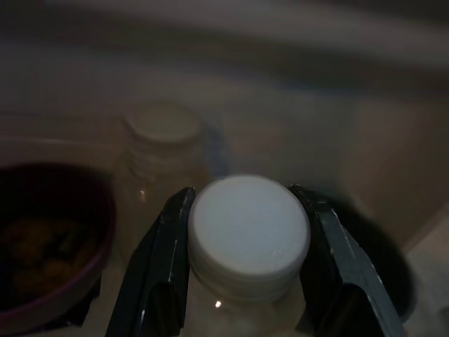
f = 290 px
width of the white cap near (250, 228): 3 cm
